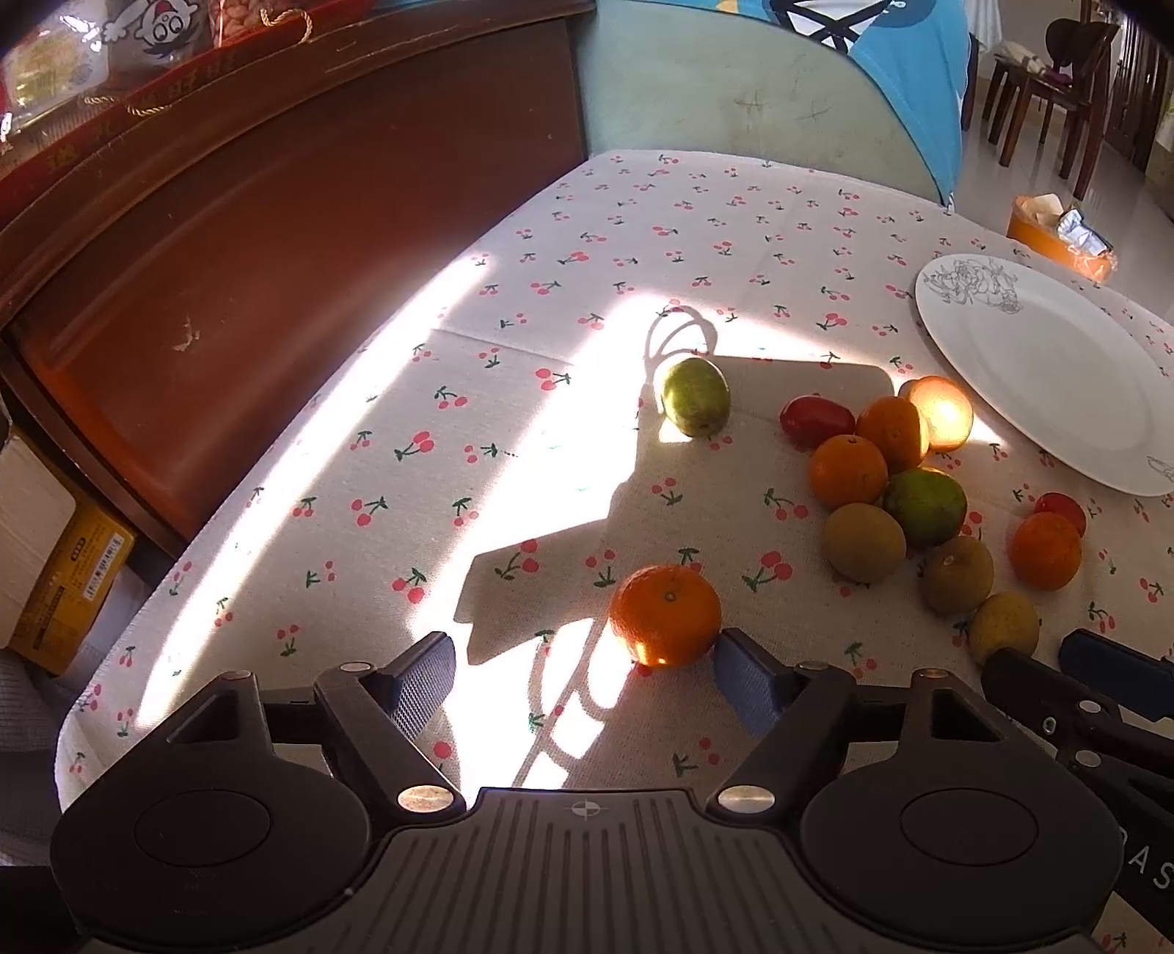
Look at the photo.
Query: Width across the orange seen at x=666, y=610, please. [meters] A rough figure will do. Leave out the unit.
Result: 0.03
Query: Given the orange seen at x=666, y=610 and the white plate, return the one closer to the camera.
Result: orange
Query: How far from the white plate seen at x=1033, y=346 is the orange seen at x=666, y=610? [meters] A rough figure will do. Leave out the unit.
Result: 0.29
